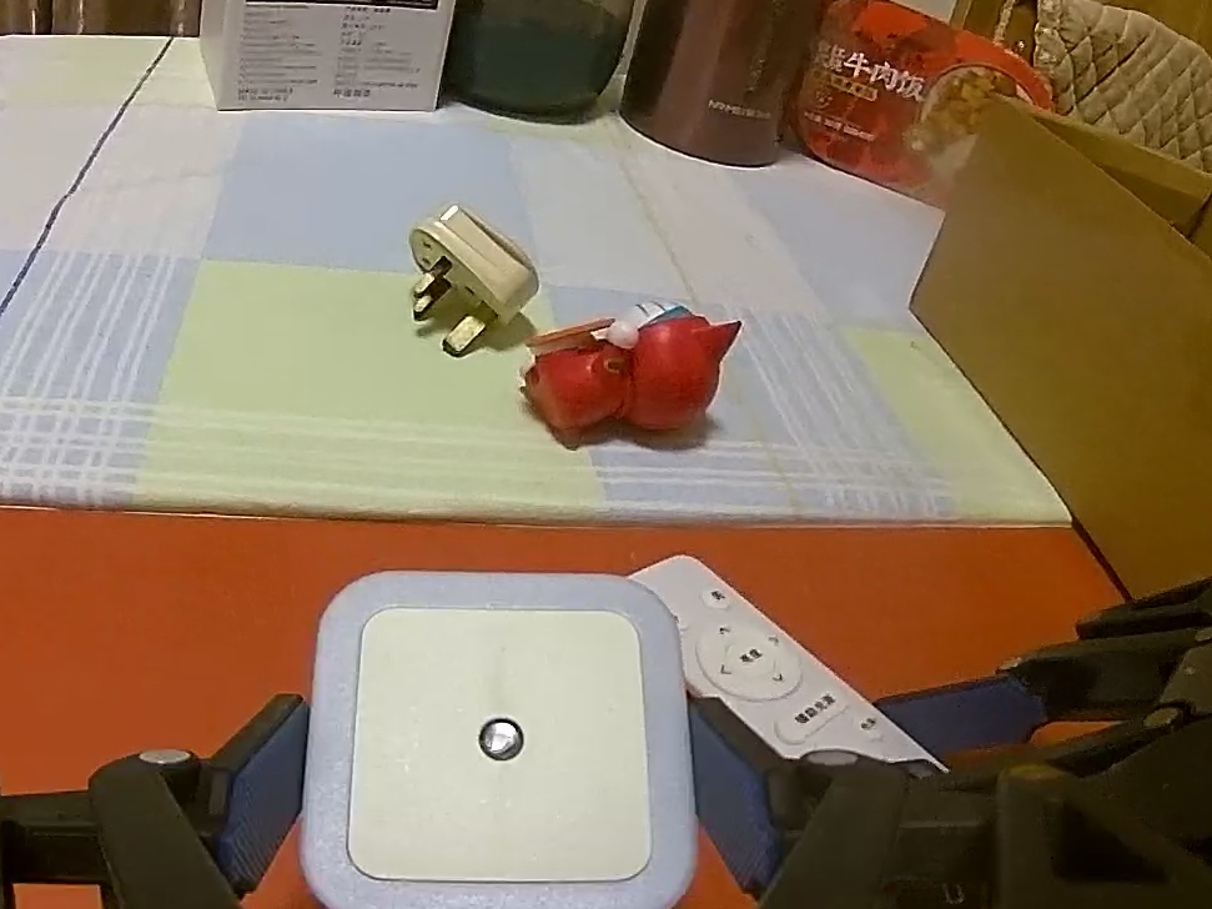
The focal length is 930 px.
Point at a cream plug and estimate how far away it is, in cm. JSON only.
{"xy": [473, 277], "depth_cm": 33.2}
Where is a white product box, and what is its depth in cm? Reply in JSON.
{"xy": [340, 9], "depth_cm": 45.9}
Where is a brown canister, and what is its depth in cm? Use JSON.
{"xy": [745, 28], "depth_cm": 49.9}
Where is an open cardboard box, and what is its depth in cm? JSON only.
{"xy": [1138, 321], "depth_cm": 30.3}
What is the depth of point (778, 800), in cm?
10.3
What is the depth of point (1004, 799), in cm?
8.4
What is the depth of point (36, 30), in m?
1.175
